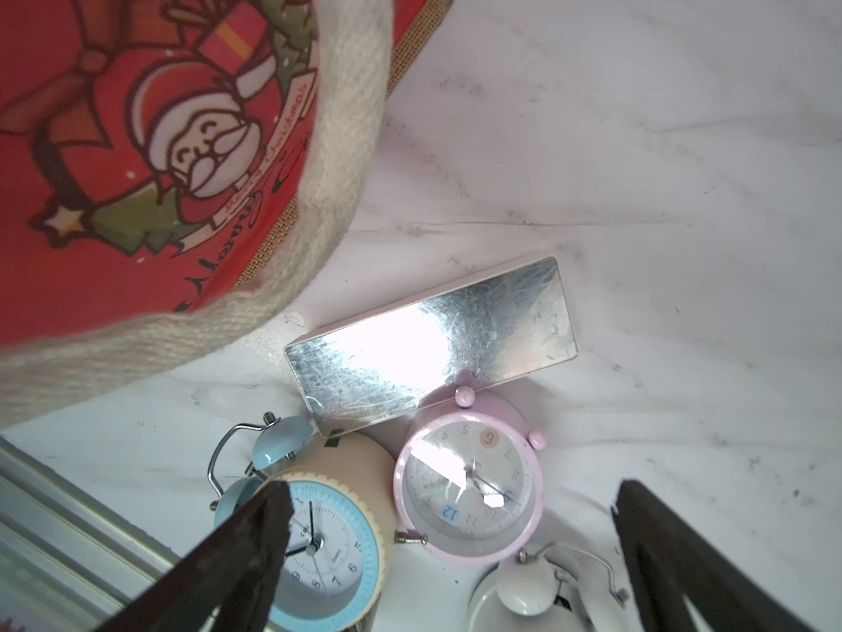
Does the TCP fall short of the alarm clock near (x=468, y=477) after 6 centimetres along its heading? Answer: Yes.
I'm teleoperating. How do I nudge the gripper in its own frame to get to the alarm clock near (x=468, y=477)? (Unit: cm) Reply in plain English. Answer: Shift 0.9 centimetres right, 9.0 centimetres down and 8.0 centimetres forward.
